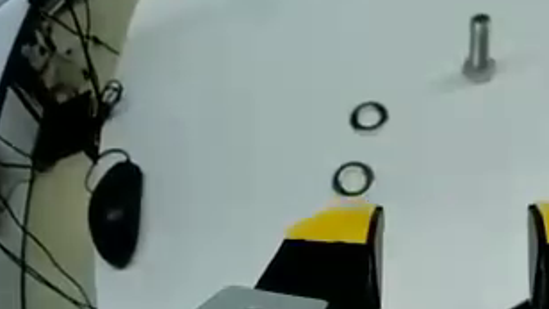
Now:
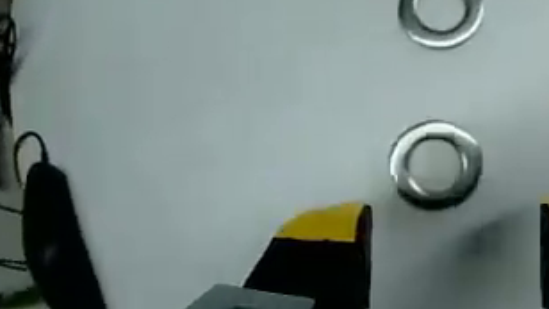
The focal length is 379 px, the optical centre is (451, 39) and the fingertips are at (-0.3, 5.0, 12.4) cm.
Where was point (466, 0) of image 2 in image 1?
[382, 115]
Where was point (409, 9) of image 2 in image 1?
[353, 119]
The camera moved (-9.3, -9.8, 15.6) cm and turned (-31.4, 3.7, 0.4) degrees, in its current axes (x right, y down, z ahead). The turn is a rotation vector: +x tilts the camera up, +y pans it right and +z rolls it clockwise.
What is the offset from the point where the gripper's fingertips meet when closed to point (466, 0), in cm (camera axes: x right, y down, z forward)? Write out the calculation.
In image 1: (382, 115)
Lens distortion: small
With the camera's turn undone = (382, 115) rotated by (31.4, -3.7, -0.4) degrees = (352, -99)
Shift in x = 352 - 466 = -114 px
Pixels from centre = 352 - 451 = -99 px
Depth = (focal length * move right - pixels from centre * move ahead) / shift = (379 * (-9.3) - (-99) * 15.6) / (-114) = (-3524.7 - (-1544.4)) / (-114) = -1980.3 / (-114) = 17.4 cm
Right of the camera = (x - centre x) * depth / focal length = (466 - 451) * 17.4 / 379 = 0.7 cm
Down from the camera = (y - centre y) * depth / focal length = (0 - 39) * 17.4 / 379 = -1.8 cm
Offset = (right, down, depth) - fingertips = (0.7, -1.8, 17.4) - (-0.3, 5.0, 12.4) = (1.0, -6.8, 5.0) cm
If I closed now, would that point be between the fingertips? no
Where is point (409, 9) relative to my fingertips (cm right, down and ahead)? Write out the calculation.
In image 1: (353, 119)
Lens distortion: too large to triangulate
Estimated depth ~ 16.6 cm
Right of the camera = (x - centre x) * depth / focal length = (409 - 451) * 16.6 / 379 = -1.8 cm
Down from the camera = (y - centre y) * depth / focal length = (9 - 39) * 16.6 / 379 = -1.3 cm
Offset = (right, down, depth) - fingertips = (-1.8, -1.3, 16.6) - (-0.3, 5.0, 12.4) = (-1.5, -6.3, 4.2) cm
If I closed now, would that point be between the fingertips? no
